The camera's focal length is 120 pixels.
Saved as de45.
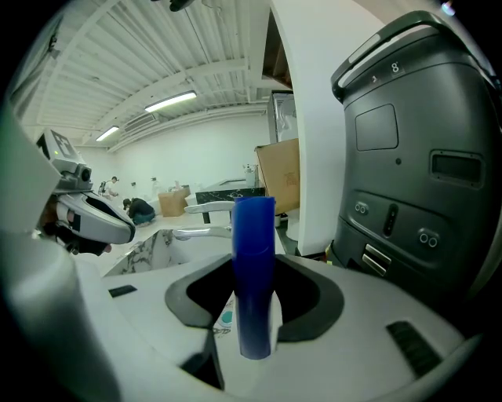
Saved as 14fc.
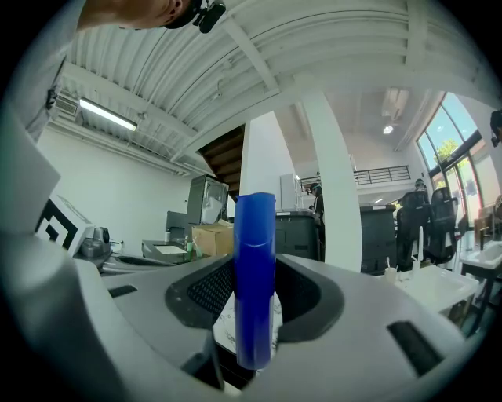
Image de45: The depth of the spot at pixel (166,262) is 1.2 feet.
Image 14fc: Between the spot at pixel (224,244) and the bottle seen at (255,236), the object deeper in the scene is the spot at pixel (224,244).
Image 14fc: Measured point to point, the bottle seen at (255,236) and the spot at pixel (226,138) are 8.0 feet apart.
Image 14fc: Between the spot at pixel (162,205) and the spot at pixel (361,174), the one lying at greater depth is the spot at pixel (361,174).
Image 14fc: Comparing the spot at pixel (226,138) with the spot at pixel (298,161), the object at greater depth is the spot at pixel (298,161).
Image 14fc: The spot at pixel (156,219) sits 8.5 feet from the camera.
